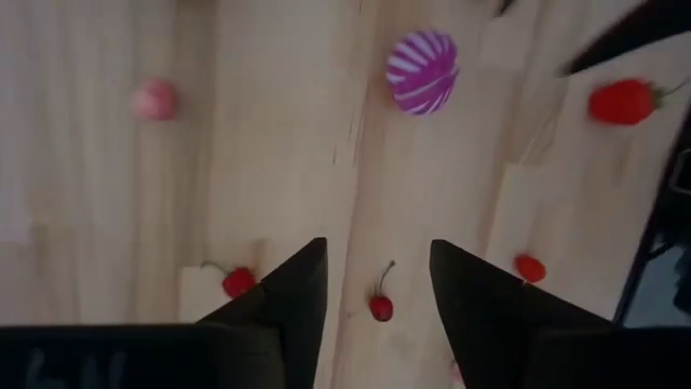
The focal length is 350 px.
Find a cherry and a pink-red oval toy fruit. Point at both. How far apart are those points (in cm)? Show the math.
Cherry: at (239, 281), depth ≈ 27.8 cm
Pink-red oval toy fruit: at (157, 95), depth ≈ 23.6 cm
Difference across the image ≈ 14.3 cm
Depth difference = 27.8 − 23.6 = 4.2 cm
Total distance = √(difference across the image² + depth difference²) = √(14.3² + 4.2²) = 14.9 cm
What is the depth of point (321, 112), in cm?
26.9
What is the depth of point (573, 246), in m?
0.37
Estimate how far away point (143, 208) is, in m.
0.26
